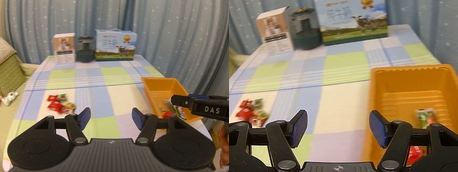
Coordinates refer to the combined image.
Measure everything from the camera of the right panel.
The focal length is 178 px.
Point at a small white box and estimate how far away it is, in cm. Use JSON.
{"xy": [274, 31], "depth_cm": 72.7}
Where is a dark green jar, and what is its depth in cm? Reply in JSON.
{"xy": [306, 29], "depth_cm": 72.3}
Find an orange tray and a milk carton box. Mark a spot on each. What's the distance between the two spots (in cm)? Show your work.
Orange tray: pixel (416, 78), depth ≈ 42.1 cm
Milk carton box: pixel (353, 16), depth ≈ 68.5 cm
Gap in the image plane ≈ 27.7 cm
Depth gap = 68.5 - 42.1 = 26.4 cm
Straight-line distance = √(gap in the image plane² + depth gap²) = √(27.7² + 26.4²) = 38.3 cm
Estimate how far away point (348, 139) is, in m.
0.362
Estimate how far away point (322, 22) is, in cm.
70.4
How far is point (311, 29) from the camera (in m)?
0.730
